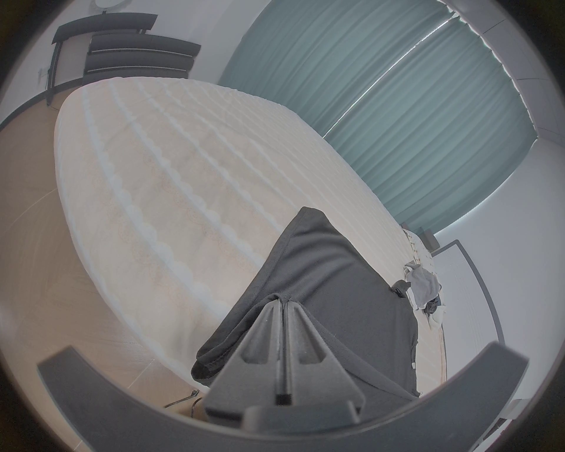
how far is the spot at pixel x=313, y=203 from the spot at pixel x=329, y=223 in real life
Answer in a sentence.
Answer:
It's about 80 millimeters.
distance camera the spot at pixel x=215, y=120
Answer in a sentence.
Answer:
It's about 324 millimeters away.
how much further back is the spot at pixel x=332, y=228 compared to the spot at pixel x=205, y=331
Tell me briefly.
Answer:
by 194 millimeters
Which is farther from the spot the photo was taken from, the spot at pixel x=329, y=223 or the spot at pixel x=313, y=203? Answer in a sentence.
Answer:
I'd go with the spot at pixel x=313, y=203.
Are the camera and the spot at pixel x=392, y=322 separated by more than 100 millimeters?
Answer:
Yes.
Q: distance between the spot at pixel x=332, y=228 and the spot at pixel x=215, y=120? Tell me briefly.
Answer:
~392 millimeters
What's the depth of the spot at pixel x=343, y=227 in this frame? Answer in a sentence.
Answer:
The spot at pixel x=343, y=227 sits about 401 millimeters away.
